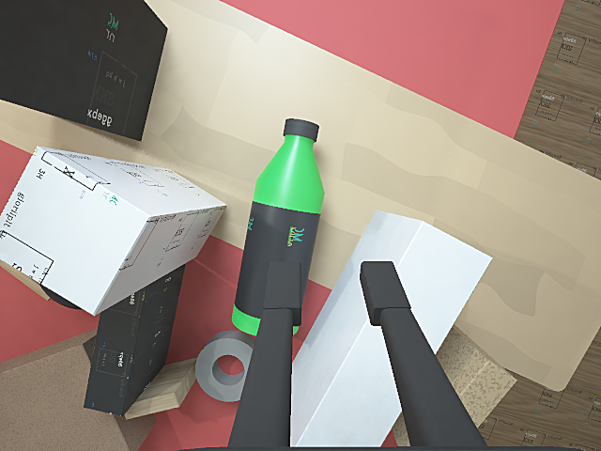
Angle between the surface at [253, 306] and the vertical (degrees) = 69°
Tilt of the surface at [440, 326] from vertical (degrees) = 90°
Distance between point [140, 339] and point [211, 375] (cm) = 9 cm
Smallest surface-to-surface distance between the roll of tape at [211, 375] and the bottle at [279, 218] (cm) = 3 cm
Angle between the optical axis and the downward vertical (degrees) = 6°
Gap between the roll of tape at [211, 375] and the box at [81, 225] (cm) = 8 cm
